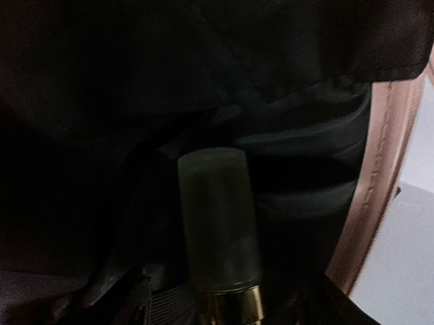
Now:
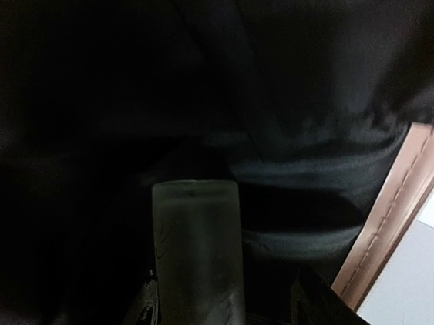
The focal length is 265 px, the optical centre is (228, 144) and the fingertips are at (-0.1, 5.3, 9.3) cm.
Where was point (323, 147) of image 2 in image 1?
[304, 112]
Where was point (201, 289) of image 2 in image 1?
[219, 240]
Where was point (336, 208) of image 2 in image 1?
[330, 167]
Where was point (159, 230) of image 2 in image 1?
[184, 194]
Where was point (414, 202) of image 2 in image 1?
[396, 153]
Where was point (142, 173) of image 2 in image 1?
[168, 146]
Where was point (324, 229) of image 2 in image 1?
[323, 187]
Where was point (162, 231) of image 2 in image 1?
[186, 195]
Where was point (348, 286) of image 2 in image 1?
[353, 239]
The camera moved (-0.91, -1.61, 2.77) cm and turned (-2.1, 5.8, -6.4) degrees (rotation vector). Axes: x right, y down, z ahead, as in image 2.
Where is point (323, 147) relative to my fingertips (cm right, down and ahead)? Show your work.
Match in image 1: (304, 112)
Lens distortion: small
Corrected for the turn = (304, 112) rotated by (2.1, -5.8, 6.4) degrees = (280, 110)
Disparity in x = 280 - 323 = -43 px
Pixels from centre = 280 - 228 = 52 px
Depth = (focal length · move right - pixels from centre · move ahead) / disparity = (265 · (-0.91) - 52 · 2.77) / (-43) = (-241.15 - 144.04) / (-43) = -385.19 / (-43) = 9.0 cm
Right of the camera ≈ 3.4 cm
Down from the camera ≈ 0.1 cm
Offset = (right, down, depth) - fingertips = (3.4, 0.1, 9.0) - (-0.1, 5.3, 9.3) = (3.5, -5.2, -0.3) cm
Would the fingertips close on that exact spot? no
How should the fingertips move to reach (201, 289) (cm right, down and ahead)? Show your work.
Match in image 1: (219, 240)
Lens distortion: too large to triangulate
Depth ≈ 7.6 cm
Right of the camera ≈ -0.8 cm
Down from the camera ≈ 4.7 cm
Offset = (right, down, depth) - fingertips = (-0.8, 4.7, 7.6) - (-0.1, 5.3, 9.3) = (-0.7, -0.6, -1.7) cm
Would the fingertips close on that exact spot? maybe
